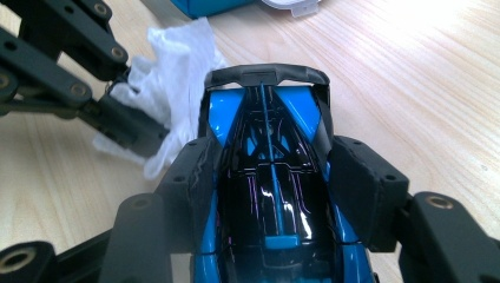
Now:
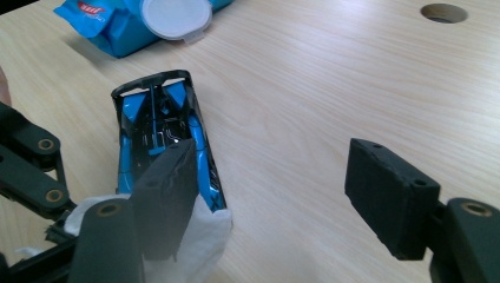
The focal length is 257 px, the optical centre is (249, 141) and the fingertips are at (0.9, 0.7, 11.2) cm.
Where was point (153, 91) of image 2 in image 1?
[264, 95]
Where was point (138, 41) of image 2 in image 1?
[226, 2]
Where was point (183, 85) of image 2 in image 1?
[312, 96]
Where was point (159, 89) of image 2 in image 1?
[268, 90]
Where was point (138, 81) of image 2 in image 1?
[236, 71]
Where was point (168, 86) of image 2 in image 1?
[279, 88]
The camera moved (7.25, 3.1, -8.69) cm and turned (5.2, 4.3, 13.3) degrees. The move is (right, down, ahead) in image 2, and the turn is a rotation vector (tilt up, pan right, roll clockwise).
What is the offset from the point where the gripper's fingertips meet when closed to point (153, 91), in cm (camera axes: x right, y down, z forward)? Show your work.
In image 1: (264, 95)
Lens distortion: small
Corrected for the turn = (264, 95) rotated by (-5.2, -4.3, -13.3) degrees = (237, 119)
Shift in x = 237 − 153 = 84 px
Pixels from centre = 237 − 249 = -12 px
Depth = (focal length × move right − pixels from centre × move ahead) ÷ shift = (257 × 7.25 − (-12) × (-8.69)) ÷ 84 = (1863.25 − 104.28) ÷ 84 = 1758.97 ÷ 84 = 20.9 cm
Right of the camera = (x − centre x) × depth ÷ focal length = (153 − 249) × 20.9 ÷ 257 = -7.8 cm
Down from the camera = (y − centre y) × depth ÷ focal length = (91 − 141) × 20.9 ÷ 257 = -4.1 cm
From the fingertips = (right, down, depth) − fingertips = (-7.8, -4.1, 20.9) − (0.9, 0.7, 11.2) = (-8.7, -4.8, 9.7) cm
Would closing now pinch that exact spot? no
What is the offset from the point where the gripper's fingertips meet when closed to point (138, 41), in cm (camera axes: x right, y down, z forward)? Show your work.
In image 1: (226, 2)
Lens distortion: small
Corrected for the turn = (226, 2) rotated by (-5.2, -4.3, -13.3) degrees = (180, 40)
Shift in x = 180 − 138 = 42 px
Pixels from centre = 180 − 249 = -69 px
Depth = (focal length × move right − pixels from centre × move ahead) ÷ shift = (257 × 7.25 − (-69) × (-8.69)) ÷ 42 = (1863.25 − 599.61) ÷ 42 = 1263.64 ÷ 42 = 30.1 cm
Right of the camera = (x − centre x) × depth ÷ focal length = (138 − 249) × 30.1 ÷ 257 = -13.0 cm
Down from the camera = (y − centre y) × depth ÷ focal length = (41 − 141) × 30.1 ÷ 257 = -11.7 cm
From the fingertips = (right, down, depth) − fingertips = (-13.0, -11.7, 30.1) − (0.9, 0.7, 11.2) = (-13.9, -12.4, 18.9) cm
Would closing now pinch that exact spot? no
